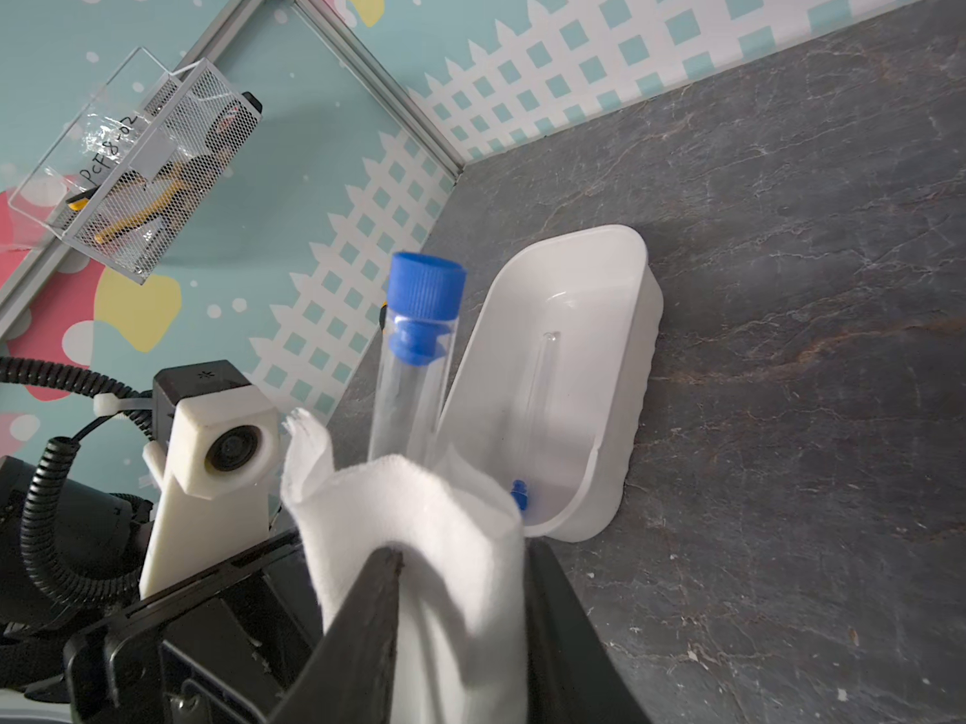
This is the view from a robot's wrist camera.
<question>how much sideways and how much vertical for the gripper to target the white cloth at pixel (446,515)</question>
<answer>left by 0.2 centimeters, then up by 2.4 centimeters</answer>
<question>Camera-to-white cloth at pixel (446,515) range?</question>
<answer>8.0 centimeters</answer>
